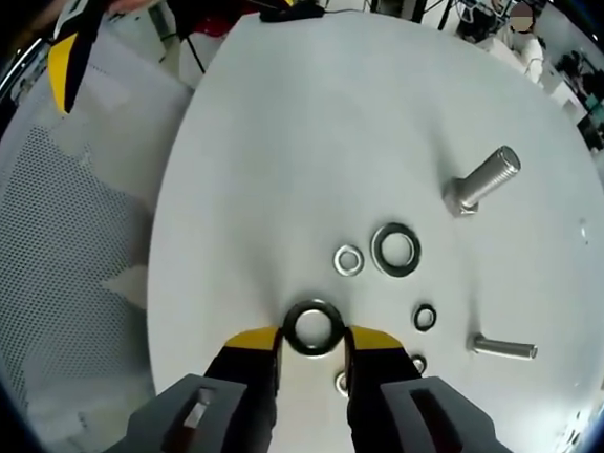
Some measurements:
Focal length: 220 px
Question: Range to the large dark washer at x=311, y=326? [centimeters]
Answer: ~12.1 cm

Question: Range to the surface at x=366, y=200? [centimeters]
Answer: ~14.4 cm

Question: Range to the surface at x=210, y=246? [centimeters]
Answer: ~13.8 cm

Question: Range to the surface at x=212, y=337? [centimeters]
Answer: ~12.0 cm

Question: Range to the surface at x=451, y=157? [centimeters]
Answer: ~15.5 cm

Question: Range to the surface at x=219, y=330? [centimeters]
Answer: ~12.1 cm

